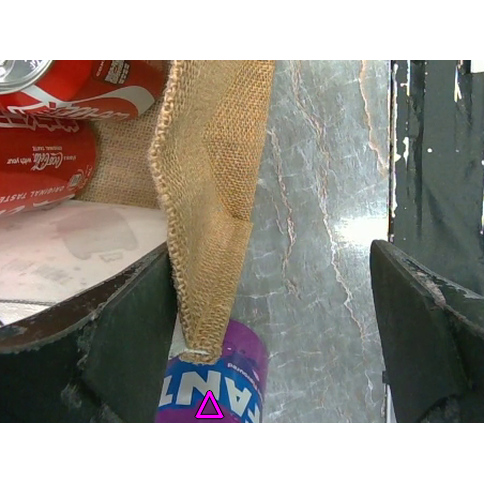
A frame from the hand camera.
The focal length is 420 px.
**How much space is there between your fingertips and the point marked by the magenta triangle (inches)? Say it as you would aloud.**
Four inches

